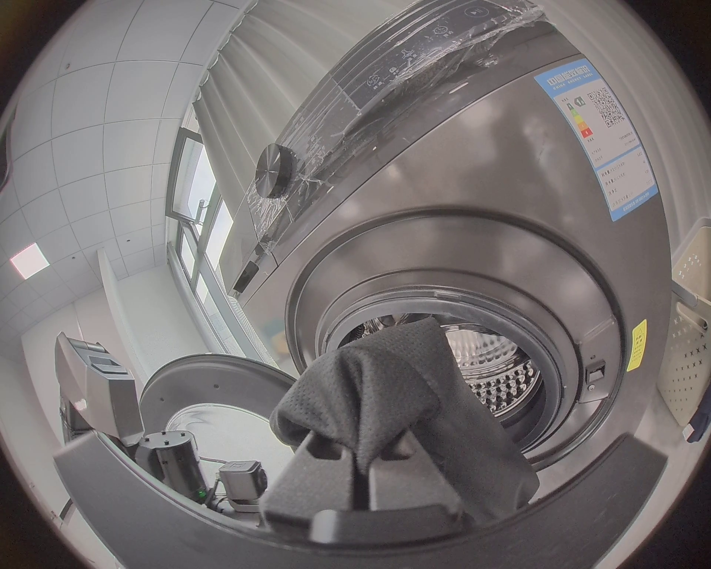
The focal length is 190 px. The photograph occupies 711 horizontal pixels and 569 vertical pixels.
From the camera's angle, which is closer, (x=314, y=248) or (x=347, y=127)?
(x=347, y=127)

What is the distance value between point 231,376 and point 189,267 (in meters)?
3.608

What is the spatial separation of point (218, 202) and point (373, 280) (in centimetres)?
220.7

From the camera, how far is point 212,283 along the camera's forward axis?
2.291 m

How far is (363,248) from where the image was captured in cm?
18.3

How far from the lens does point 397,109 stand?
111 mm

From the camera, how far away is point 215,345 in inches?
115.06

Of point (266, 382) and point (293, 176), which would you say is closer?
point (293, 176)

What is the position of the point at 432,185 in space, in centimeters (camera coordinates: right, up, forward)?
(5.6, 7.2, 12.6)

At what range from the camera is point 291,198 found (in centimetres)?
18.6

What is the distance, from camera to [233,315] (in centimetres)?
233.6

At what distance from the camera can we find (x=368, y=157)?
13.8 cm

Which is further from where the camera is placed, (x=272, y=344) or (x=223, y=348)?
(x=223, y=348)

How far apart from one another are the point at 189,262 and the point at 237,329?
1576 millimetres

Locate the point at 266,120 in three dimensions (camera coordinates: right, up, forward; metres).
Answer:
(-0.464, 0.852, 0.750)

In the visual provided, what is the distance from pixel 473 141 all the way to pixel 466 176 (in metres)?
0.026

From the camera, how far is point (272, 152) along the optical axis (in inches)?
6.70
